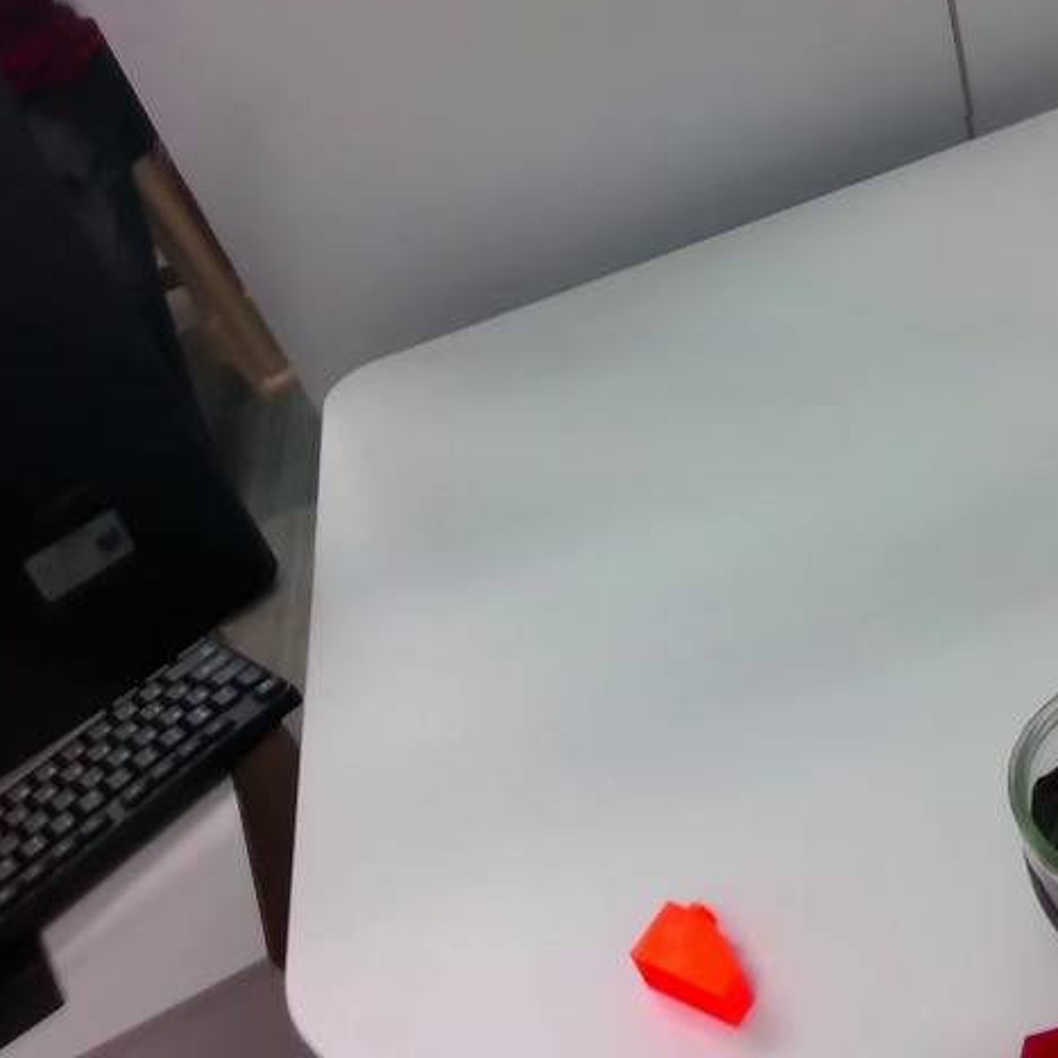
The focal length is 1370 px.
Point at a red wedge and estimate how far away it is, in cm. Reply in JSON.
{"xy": [694, 963], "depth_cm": 35.8}
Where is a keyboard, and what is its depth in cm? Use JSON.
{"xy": [105, 764], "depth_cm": 80.6}
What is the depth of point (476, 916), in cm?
40.8
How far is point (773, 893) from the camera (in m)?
0.383
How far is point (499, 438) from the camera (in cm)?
61.4
